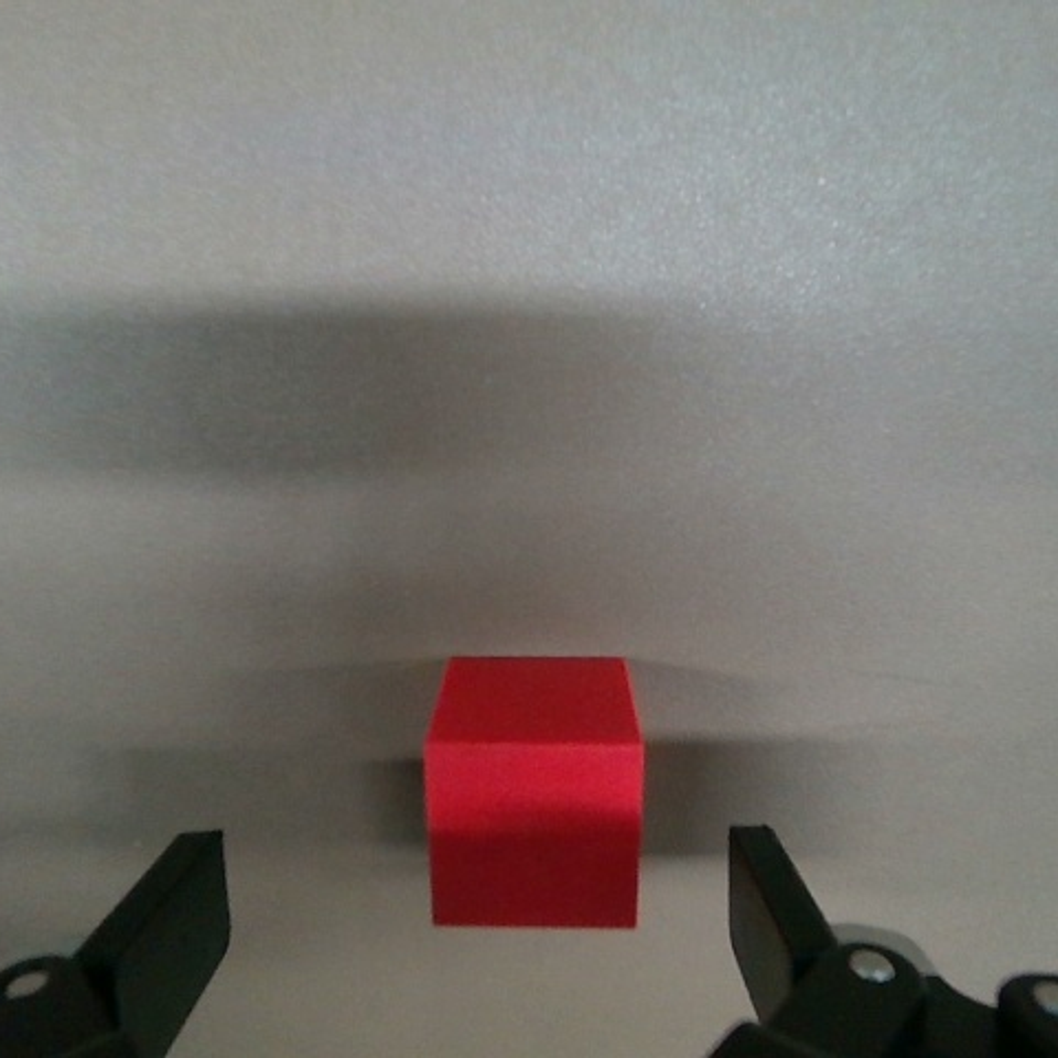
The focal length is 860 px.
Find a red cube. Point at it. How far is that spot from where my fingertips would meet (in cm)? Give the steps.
Where the fingertips would meet: pixel (478, 843), depth ≈ 16.4 cm
Red cube: pixel (536, 759), depth ≈ 13.6 cm
Ahead = object depth - fingertip depth = 13.6 - 16.4 = -2.8 cm
Right of the fingertips ≈ 1.1 cm
Down from the fingertips ≈ -2.4 cm
Total distance = √(ahead² + right² + down²) = √((-2.8)² + 1.1² + (-2.4)²) = 3.8 cm
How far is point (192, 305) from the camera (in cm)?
14.8
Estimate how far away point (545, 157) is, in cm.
14.0
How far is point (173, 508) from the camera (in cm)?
15.7
